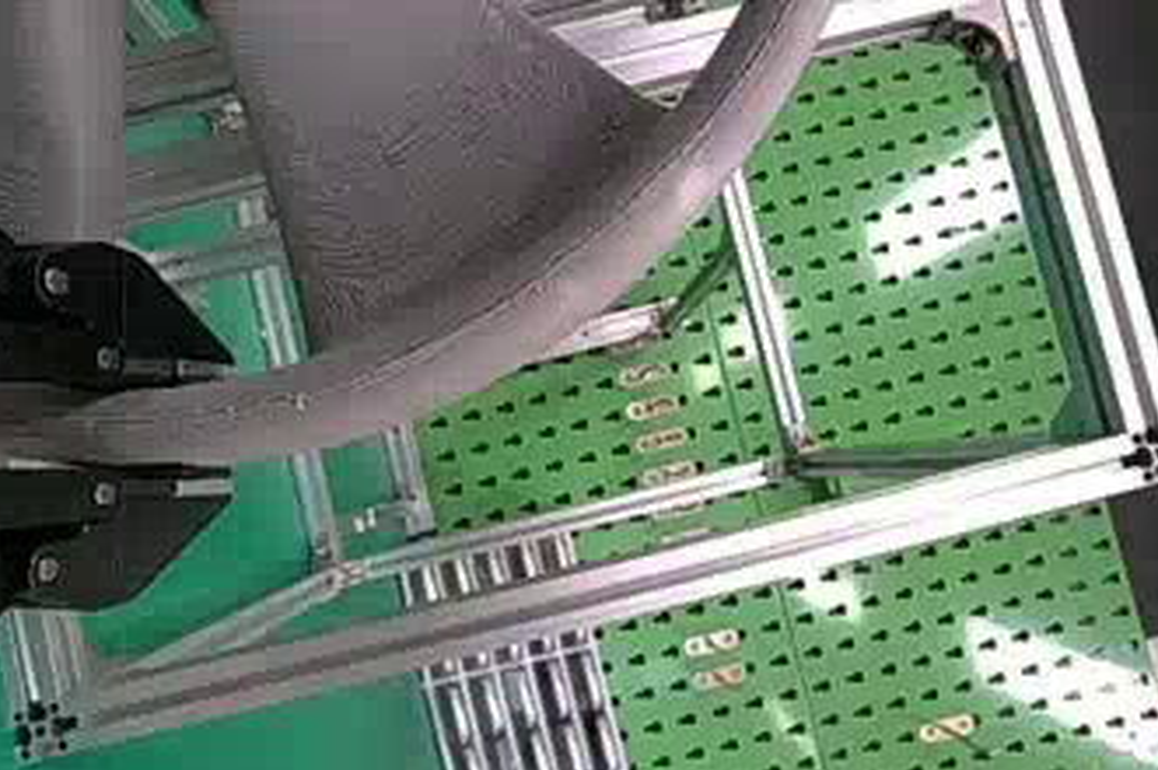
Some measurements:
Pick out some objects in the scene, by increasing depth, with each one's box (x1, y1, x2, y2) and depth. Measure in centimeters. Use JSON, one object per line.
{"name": "small metal bracket", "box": [917, 714, 980, 746], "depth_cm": 108.8}
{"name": "small metal bracket", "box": [693, 662, 749, 693], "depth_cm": 109.2}
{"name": "small metal bracket", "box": [682, 630, 742, 658], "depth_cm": 109.4}
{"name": "green perforated panel", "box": [416, 214, 777, 560], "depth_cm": 111.1}
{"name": "green perforated panel", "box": [749, 42, 1071, 448], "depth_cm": 112.4}

